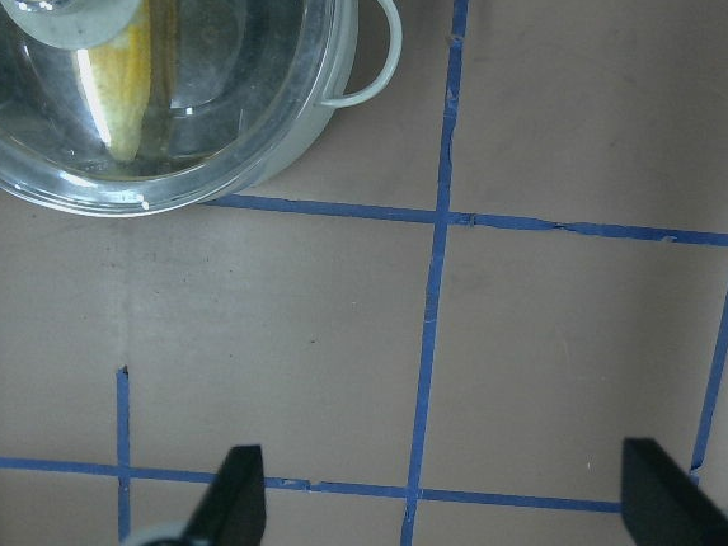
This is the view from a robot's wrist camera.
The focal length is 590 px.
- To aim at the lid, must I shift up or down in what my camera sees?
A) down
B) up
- B
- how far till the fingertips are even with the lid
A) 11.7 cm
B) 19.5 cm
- B
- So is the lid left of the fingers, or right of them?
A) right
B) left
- B
